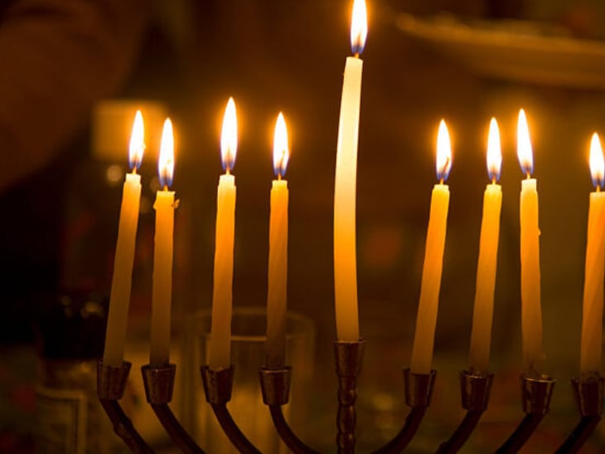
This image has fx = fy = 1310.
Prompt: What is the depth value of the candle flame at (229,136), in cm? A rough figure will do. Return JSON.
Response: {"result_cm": 54}

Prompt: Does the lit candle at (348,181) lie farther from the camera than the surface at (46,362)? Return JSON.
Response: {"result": false}

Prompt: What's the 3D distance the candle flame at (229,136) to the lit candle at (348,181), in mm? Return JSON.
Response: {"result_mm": 60}

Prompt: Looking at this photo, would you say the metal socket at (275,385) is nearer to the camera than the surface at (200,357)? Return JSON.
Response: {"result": true}

